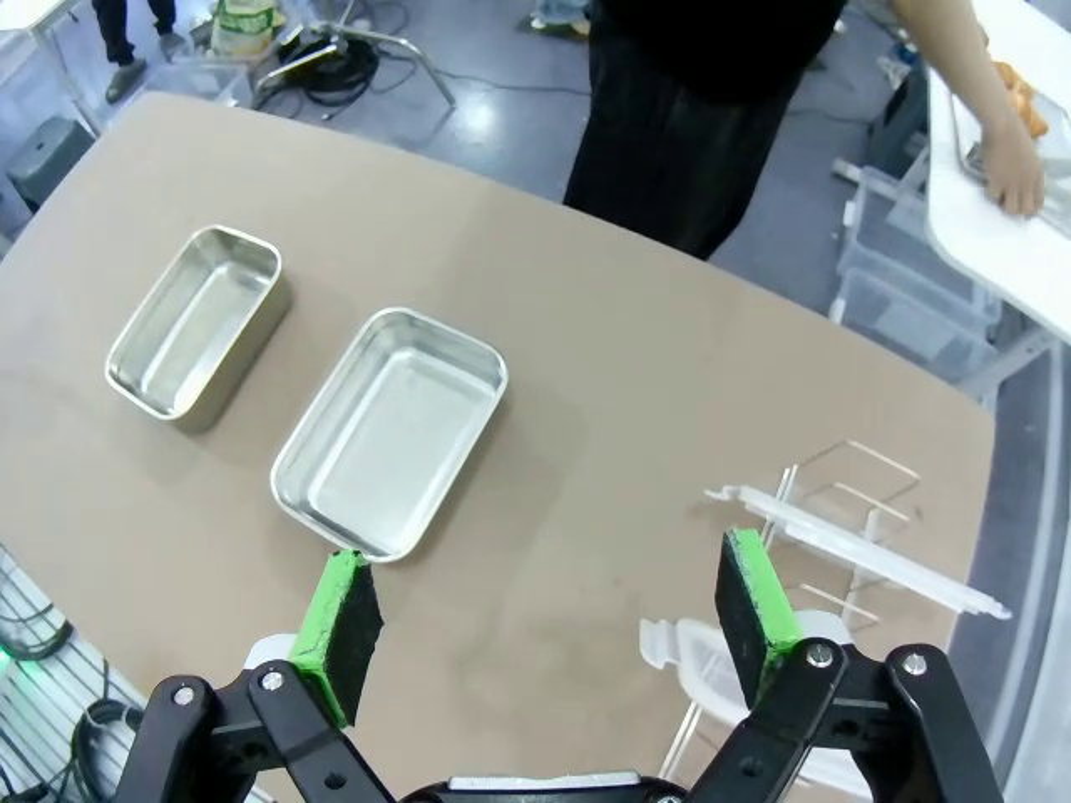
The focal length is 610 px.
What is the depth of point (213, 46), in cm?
170.8
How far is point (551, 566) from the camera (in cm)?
45.8
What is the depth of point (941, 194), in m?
0.601
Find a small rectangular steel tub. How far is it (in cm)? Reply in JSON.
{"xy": [374, 455], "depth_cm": 49.0}
